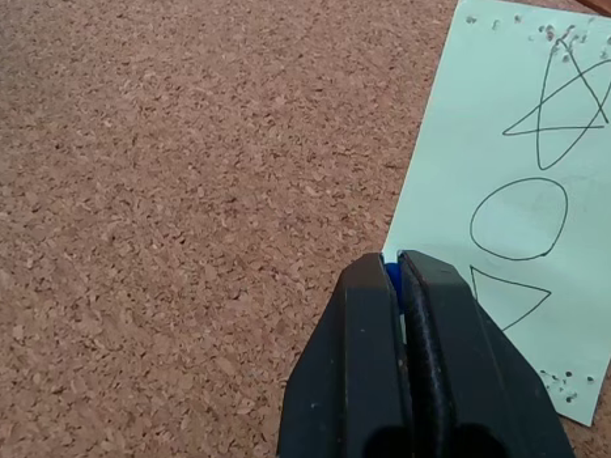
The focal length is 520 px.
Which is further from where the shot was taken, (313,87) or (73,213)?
(313,87)

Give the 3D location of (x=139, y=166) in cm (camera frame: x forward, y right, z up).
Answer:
(13.1, -4.1, 1.6)

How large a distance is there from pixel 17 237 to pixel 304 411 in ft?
0.29

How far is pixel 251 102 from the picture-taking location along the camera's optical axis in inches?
5.62

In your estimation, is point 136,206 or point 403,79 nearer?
point 136,206

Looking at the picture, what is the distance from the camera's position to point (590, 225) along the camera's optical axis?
98mm

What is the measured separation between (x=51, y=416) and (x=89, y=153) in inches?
2.56

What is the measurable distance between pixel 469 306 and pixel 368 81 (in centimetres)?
9.0

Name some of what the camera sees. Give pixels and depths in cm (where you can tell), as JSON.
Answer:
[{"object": "blue pushpin", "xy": [391, 270]}, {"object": "green note", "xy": [544, 185], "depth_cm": 10.2}]

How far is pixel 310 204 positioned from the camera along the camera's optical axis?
0.12 metres

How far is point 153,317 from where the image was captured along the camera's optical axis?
10.9 centimetres

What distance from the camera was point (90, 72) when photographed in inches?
5.96

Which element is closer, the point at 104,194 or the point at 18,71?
the point at 104,194

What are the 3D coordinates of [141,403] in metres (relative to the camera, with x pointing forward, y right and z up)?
(0.100, -0.031, -0.033)

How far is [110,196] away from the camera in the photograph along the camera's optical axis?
0.415ft

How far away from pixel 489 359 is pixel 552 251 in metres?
0.05

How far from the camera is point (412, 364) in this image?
75mm

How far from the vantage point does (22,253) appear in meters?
0.12
